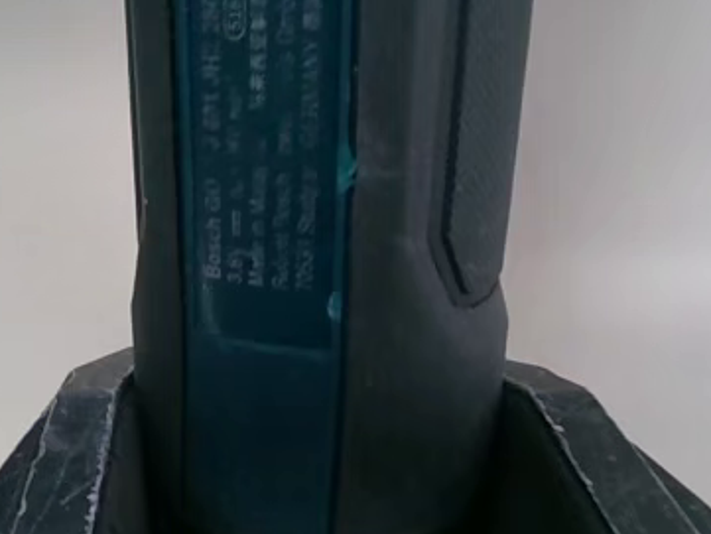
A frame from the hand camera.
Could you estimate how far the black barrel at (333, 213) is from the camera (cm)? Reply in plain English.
The black barrel at (333, 213) lies at roughly 6.2 centimetres from the camera.
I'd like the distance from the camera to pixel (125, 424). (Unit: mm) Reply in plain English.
Along the camera's viewing axis, pixel (125, 424) is 72 millimetres out.
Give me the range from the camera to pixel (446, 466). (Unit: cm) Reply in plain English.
The distance from the camera to pixel (446, 466) is 7.4 centimetres.
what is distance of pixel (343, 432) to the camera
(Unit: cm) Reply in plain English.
The z-distance from the camera to pixel (343, 432) is 6.8 centimetres.
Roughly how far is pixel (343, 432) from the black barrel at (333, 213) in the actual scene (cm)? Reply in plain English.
Measured in 3D, the distance from pixel (343, 432) to the black barrel at (333, 213) is 1.9 centimetres.
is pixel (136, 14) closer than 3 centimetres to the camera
No.
